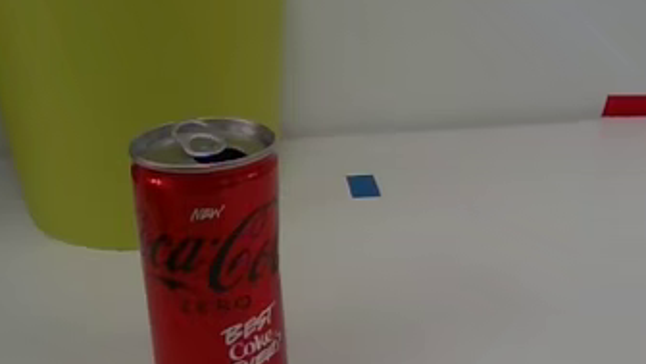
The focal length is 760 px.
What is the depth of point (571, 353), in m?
0.321
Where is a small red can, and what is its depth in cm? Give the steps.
Pixel: (206, 216)
Edges: (144, 273), (278, 263)
Size in pixels = √((278 - 144)² + (273 - 263)²) = 134 px
True size ≈ 4.8 cm
Depth = focal length × true size / size in pixels = 760 × 4.8 / 134 = 27.2 cm
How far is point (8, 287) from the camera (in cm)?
38.6
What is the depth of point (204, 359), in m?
0.273
